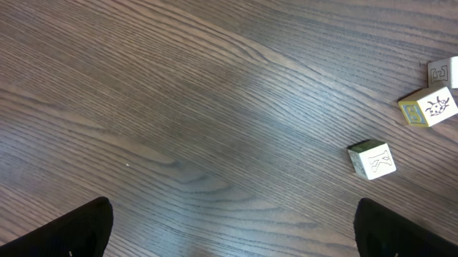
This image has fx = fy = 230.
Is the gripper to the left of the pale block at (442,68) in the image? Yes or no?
yes
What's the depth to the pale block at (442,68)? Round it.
around 23 centimeters
